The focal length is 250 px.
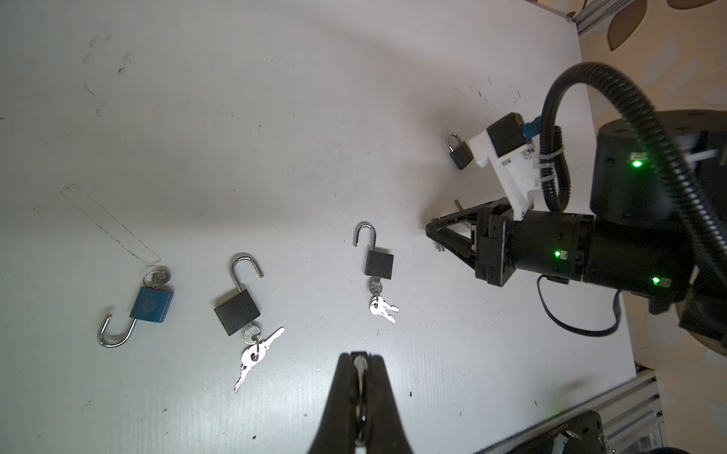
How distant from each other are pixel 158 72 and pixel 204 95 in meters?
0.043

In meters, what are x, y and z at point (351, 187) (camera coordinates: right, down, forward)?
(-0.014, -0.046, 0.313)

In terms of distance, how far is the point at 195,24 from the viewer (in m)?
0.271

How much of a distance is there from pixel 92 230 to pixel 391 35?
0.409 metres

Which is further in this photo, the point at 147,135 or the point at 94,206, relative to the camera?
the point at 147,135

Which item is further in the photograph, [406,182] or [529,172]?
[406,182]

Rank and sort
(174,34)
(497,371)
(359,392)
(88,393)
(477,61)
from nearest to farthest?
(359,392) < (88,393) < (174,34) < (497,371) < (477,61)

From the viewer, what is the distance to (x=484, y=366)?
35.4 cm

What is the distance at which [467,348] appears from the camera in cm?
34.7

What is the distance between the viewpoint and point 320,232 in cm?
29.2

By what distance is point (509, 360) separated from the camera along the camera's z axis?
14.59 inches

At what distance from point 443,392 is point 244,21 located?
0.484 metres

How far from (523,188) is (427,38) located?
0.287 meters

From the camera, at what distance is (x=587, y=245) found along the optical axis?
20.7 centimetres

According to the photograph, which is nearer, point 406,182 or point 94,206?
point 94,206

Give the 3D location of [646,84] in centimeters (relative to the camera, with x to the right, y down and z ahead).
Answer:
(57.9, -27.2, 51.6)

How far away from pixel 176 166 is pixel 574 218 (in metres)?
0.374

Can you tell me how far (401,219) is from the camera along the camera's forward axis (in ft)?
1.097

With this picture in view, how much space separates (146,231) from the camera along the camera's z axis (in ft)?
0.761

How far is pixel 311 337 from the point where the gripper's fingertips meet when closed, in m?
0.198

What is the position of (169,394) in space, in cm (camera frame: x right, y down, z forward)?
(-17.1, 13.9, 22.4)

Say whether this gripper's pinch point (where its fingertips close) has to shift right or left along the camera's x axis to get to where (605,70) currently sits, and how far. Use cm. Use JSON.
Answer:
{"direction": "right", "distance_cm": 12.9}

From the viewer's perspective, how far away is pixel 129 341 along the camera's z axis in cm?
21.8

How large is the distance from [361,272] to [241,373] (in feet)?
0.506

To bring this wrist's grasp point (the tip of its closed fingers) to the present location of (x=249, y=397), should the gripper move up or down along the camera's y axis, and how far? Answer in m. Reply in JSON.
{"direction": "down", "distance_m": 0.104}

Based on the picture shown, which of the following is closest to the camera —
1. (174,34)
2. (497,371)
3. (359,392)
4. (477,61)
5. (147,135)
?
(359,392)

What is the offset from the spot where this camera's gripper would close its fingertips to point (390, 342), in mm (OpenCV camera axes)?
(34, 80, 212)
